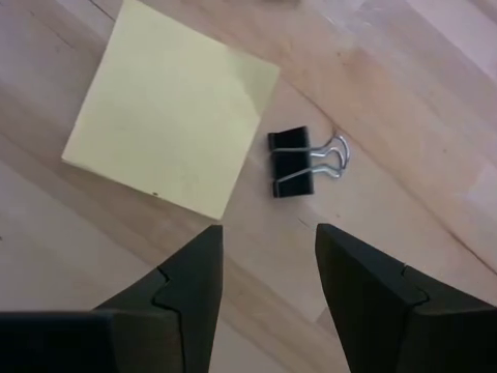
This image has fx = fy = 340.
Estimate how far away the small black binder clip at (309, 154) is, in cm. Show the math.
True size ≈ 3.1 cm
Opposite edges: (307, 128), (313, 193)
Apparent size = √((313 - 307)² + (193 - 128)²) = 65 px
Distance = focal length · true size / apparent size = 340 · 3.1 / 65 = 16.2 cm
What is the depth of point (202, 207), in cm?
15.5
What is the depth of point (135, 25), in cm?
14.7
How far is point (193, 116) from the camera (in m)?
0.15
